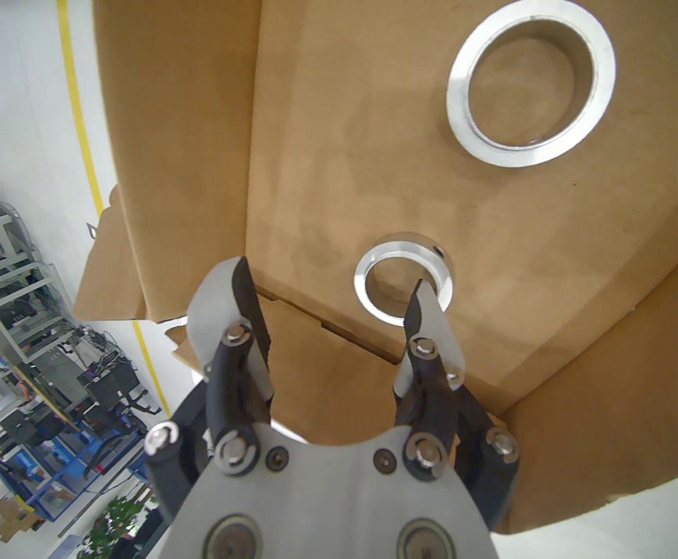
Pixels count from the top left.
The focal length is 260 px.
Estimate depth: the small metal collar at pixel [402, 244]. Around 119 millimeters.
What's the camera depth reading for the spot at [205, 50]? Around 98 millimeters.
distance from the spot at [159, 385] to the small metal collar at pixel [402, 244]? Around 3198 millimeters.
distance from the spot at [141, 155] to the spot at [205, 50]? Around 51 millimeters.
